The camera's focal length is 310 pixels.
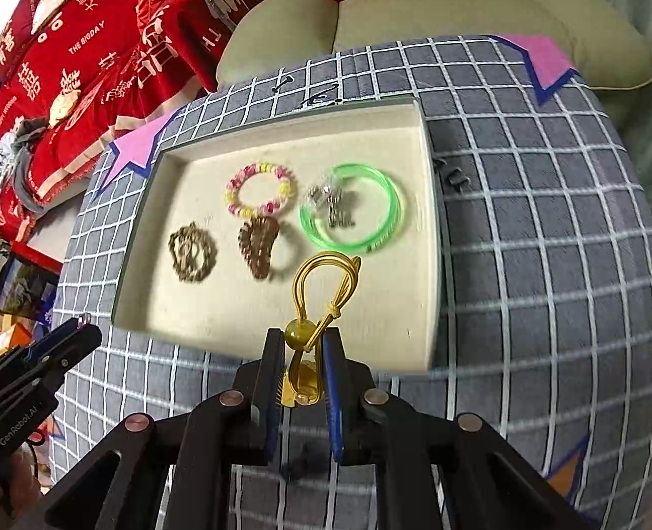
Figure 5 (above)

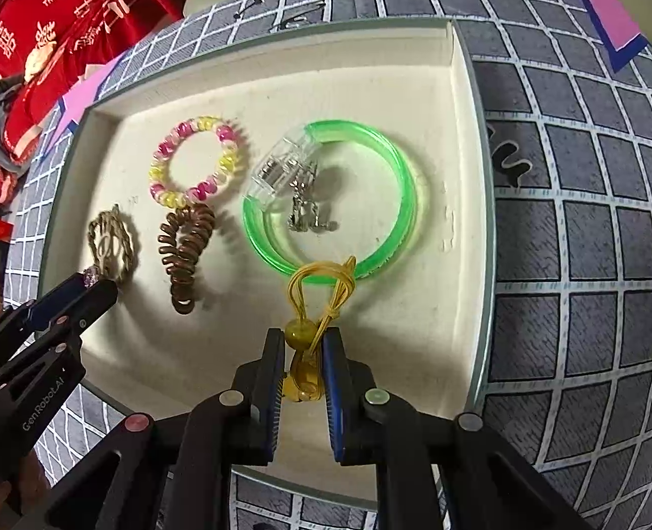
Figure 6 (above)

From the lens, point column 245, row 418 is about seven centimetres away.
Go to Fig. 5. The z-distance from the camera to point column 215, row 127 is thirty-four centimetres.
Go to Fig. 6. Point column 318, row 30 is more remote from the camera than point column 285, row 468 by two centimetres.
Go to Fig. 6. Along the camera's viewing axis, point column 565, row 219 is eleven centimetres out.
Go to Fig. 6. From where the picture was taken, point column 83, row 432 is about eighteen centimetres away.
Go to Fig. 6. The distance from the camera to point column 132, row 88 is seventeen centimetres.
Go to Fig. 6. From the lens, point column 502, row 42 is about thirteen centimetres away.
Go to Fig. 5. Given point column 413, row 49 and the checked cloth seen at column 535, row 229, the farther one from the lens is point column 413, row 49.
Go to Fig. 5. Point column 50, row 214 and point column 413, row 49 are two hundred fifty centimetres apart.
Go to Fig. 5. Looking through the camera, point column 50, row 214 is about one hundred sixty centimetres away.
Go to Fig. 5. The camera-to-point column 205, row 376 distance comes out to twenty-four centimetres.
